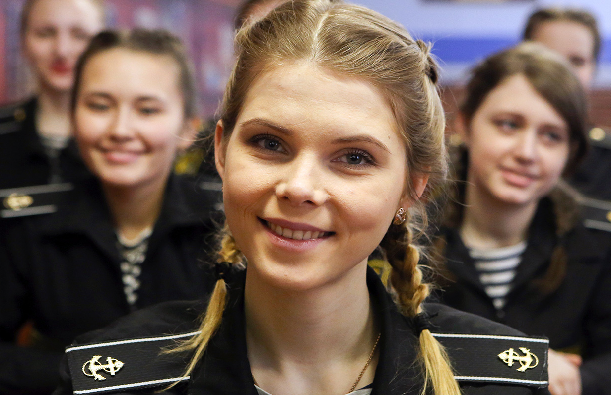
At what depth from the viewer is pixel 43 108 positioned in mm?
2891

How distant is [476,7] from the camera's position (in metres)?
4.07

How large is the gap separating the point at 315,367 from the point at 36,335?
49.0 inches

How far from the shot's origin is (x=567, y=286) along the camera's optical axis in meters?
2.19

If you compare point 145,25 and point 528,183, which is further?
point 145,25

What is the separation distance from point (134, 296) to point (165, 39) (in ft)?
2.75

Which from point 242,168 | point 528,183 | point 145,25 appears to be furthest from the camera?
point 145,25

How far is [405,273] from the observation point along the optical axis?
1458 mm

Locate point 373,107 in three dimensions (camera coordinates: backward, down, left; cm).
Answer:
(-122, -15, -11)

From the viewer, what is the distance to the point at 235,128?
4.20 feet

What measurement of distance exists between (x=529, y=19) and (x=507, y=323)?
1623mm

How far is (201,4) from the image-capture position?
387 centimetres

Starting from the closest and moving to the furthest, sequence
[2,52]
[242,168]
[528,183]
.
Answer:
[242,168] < [528,183] < [2,52]

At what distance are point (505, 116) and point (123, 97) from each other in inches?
44.9

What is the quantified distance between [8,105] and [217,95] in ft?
4.21

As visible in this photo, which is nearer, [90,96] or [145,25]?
[90,96]

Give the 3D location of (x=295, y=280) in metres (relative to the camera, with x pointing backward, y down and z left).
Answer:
(-1.19, 0.14, 0.02)

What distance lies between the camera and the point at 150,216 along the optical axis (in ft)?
7.43

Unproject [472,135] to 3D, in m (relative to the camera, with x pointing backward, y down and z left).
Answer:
(-2.26, -0.19, -0.52)

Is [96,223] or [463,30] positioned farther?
[463,30]

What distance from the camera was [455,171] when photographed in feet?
7.56

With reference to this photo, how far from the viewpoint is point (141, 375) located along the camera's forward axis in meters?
1.30

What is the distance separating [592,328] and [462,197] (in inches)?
21.9
